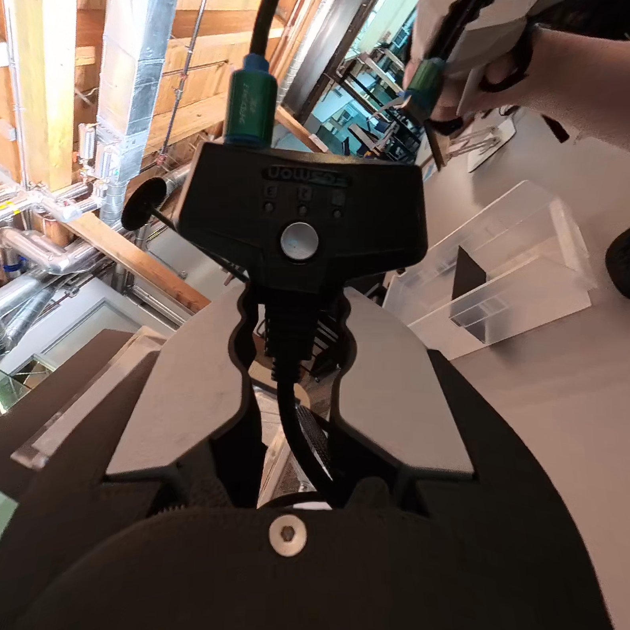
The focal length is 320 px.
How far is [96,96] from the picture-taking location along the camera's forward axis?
9.465ft

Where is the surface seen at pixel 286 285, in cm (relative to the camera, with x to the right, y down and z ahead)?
(-1.1, -1.1, 12.1)

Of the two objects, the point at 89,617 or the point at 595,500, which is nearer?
the point at 89,617

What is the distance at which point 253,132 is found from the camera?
119 mm

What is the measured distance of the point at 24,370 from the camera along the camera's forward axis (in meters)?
3.254

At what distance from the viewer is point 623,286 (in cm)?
36.3

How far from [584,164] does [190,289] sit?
3135 millimetres

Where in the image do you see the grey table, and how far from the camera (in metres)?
(557, 426), 0.340 metres

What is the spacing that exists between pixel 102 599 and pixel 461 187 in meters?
1.298

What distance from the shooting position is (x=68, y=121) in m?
2.334

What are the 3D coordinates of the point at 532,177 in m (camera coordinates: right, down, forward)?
(0.499, -0.320, 0.768)

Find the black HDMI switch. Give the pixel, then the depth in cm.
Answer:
[300,219], 11.7 cm

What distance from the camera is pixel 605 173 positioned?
532 millimetres

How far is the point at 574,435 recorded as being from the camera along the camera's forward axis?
0.322 m

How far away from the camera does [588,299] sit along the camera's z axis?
0.392m

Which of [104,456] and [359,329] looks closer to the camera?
[104,456]

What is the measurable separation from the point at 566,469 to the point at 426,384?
0.325m

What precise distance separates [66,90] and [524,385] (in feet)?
10.331

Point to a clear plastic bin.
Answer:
(495,272)

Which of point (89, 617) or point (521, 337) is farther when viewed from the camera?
point (521, 337)
